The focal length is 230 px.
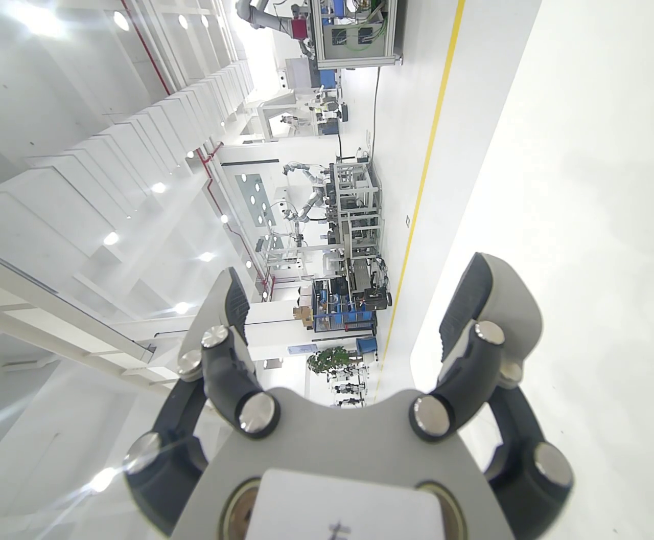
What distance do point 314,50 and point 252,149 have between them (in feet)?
13.812

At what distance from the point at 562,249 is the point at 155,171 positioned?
16.660 ft

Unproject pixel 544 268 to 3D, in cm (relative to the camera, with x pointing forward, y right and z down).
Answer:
(24.9, 21.7, 1.7)

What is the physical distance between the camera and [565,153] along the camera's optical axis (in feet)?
0.707

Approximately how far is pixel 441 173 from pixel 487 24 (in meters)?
0.878

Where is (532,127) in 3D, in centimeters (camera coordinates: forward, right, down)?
(24.9, 20.3, -13.7)

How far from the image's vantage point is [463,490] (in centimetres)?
4.8

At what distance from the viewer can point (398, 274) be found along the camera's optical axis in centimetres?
353.5

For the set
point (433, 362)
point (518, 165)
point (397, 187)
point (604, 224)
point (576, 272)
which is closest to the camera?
point (604, 224)

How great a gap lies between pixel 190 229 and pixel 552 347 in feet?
20.631

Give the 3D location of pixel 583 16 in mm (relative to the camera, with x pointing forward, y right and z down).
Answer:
(188, 199, -199)

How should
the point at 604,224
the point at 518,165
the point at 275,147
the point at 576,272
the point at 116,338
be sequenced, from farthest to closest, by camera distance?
the point at 275,147, the point at 116,338, the point at 518,165, the point at 576,272, the point at 604,224

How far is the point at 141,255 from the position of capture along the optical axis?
13.012ft

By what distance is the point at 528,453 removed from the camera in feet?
0.197

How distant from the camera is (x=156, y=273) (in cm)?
459.1

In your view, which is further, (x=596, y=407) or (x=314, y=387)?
(x=314, y=387)

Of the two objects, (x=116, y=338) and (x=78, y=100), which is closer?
(x=78, y=100)

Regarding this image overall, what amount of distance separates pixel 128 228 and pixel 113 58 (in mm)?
2772

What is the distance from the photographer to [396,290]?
3684 millimetres

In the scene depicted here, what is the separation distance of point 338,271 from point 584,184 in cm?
444.8

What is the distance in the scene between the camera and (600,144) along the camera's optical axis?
0.614 ft

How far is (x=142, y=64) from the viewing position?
4.135 m

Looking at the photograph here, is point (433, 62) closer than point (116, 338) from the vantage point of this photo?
Yes
